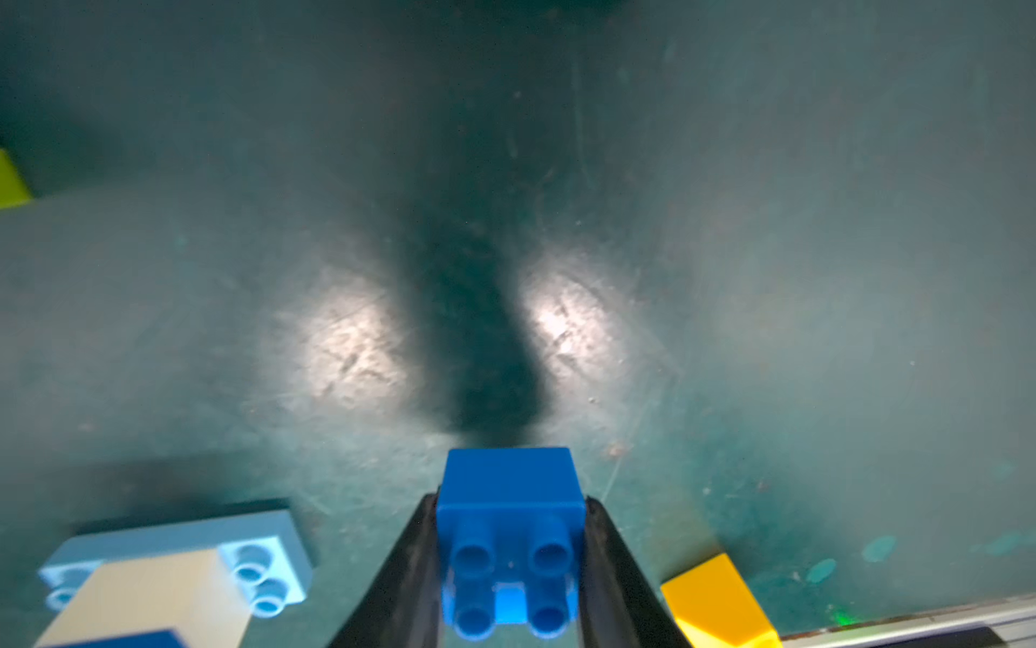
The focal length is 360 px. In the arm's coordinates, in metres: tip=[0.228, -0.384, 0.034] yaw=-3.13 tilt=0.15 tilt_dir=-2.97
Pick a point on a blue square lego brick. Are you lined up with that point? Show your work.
Blue square lego brick: pixel (508, 487)
Where the gripper would land: (512, 519)
Gap right in the image ≈ -0.002 m
Gap up in the image ≈ 0.023 m
Image right, in the arm's axes = (cos(yaw), sin(yaw)) = (cos(-3.13), sin(-3.13)) = (-1.000, -0.012)
Image up, in the arm's axes = (-sin(yaw), cos(yaw)) = (0.012, -1.000)
Move = gap right × image right + gap up × image up = -0.002 × (-1.000, -0.012) + 0.023 × (0.012, -1.000) = (0.002, -0.023) m
Goal = tip + move = (0.228, -0.384) + (0.002, -0.023) = (0.230, -0.407) m
Length of the move = √(0.002² + (-0.023)²) = 0.023 m
Lined up (within 0.02 m)? 0.023 ≥ 0.02, so no
